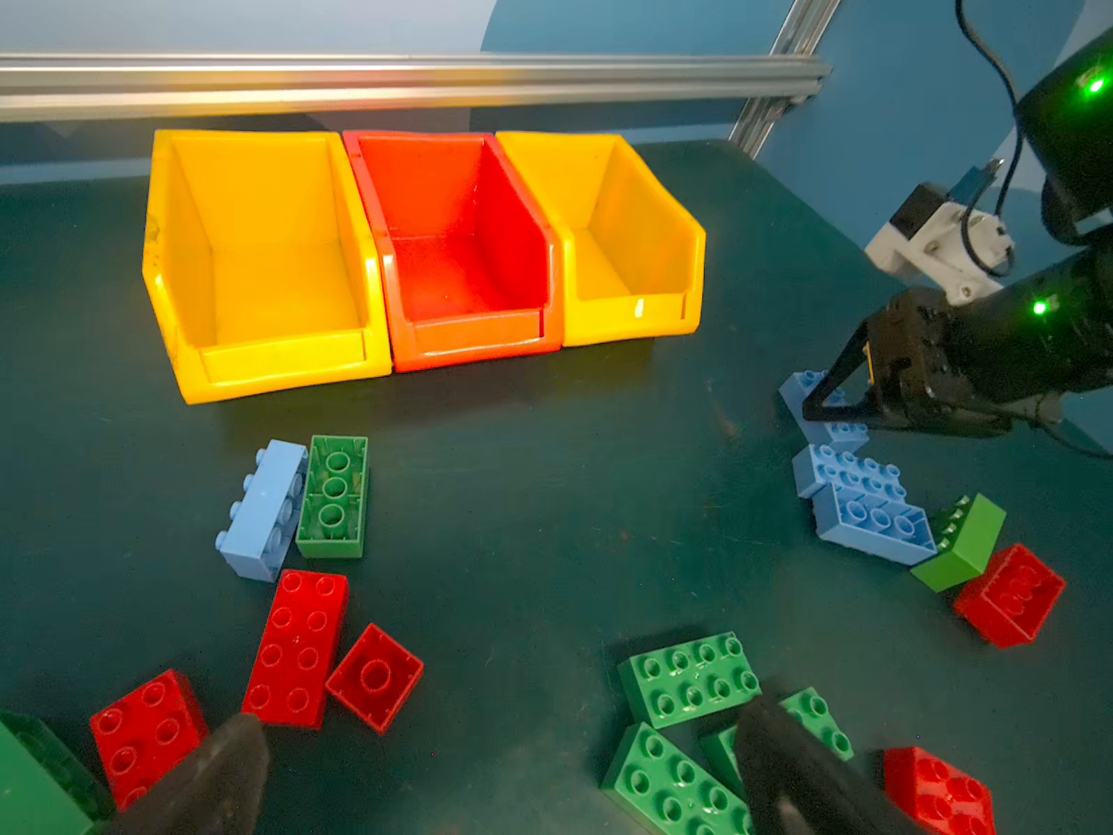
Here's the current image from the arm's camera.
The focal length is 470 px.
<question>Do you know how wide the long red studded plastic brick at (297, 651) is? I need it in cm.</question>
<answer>3.4</answer>
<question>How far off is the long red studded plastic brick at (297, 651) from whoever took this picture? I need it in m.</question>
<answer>0.211</answer>
